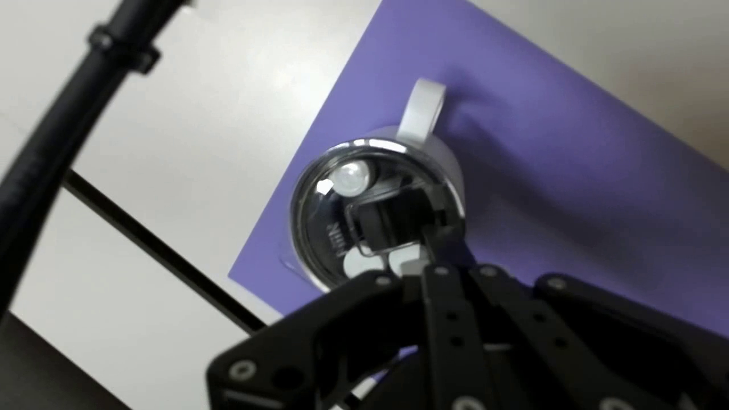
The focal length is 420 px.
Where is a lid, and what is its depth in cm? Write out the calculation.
Location: (376, 191)
Edges: (293, 243), (439, 166)
Apparent size = √((439 − 293)² + (243 − 166)²) = 165 px
True size ≈ 8.1 cm
Depth = focal length × true size ÷ apparent size = 420 × 8.1 ÷ 165 = 20.6 cm
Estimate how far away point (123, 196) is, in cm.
34.2
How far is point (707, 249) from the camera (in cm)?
25.7
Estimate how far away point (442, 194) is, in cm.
18.9
